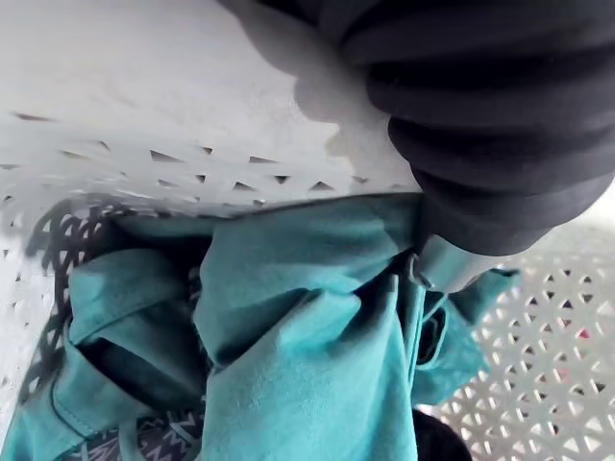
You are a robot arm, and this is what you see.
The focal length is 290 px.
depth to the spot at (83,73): 0.055 m
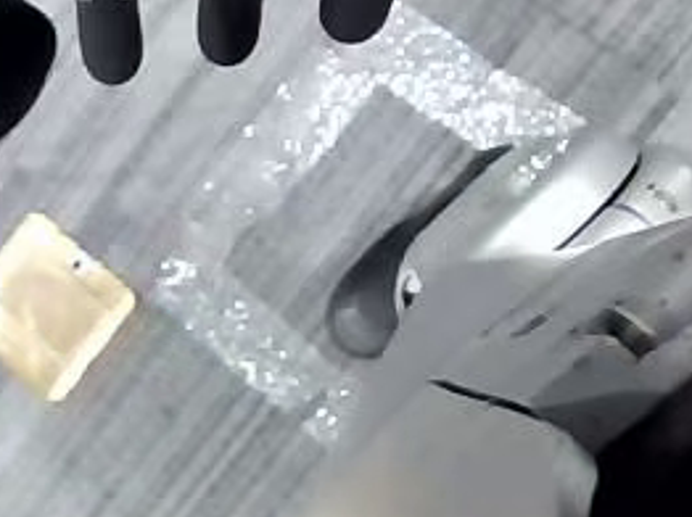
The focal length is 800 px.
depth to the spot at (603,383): 0.168 m
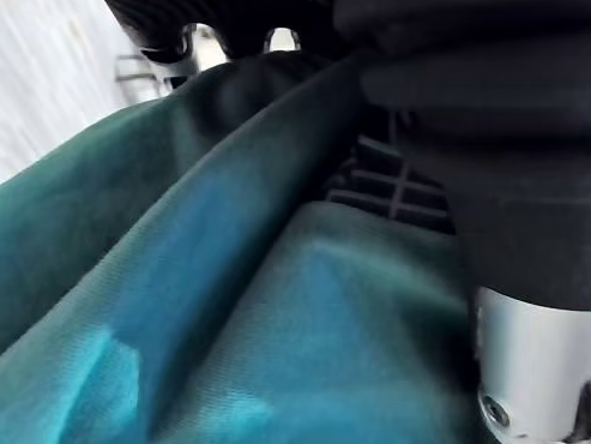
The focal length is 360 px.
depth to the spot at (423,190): 0.074 m
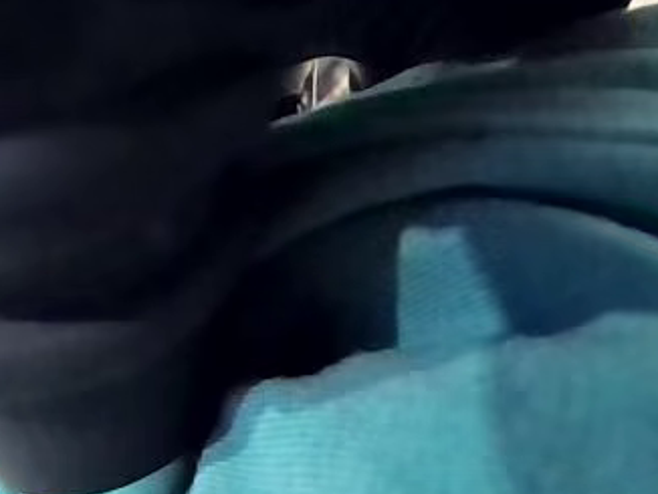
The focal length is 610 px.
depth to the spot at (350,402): 0.062 m
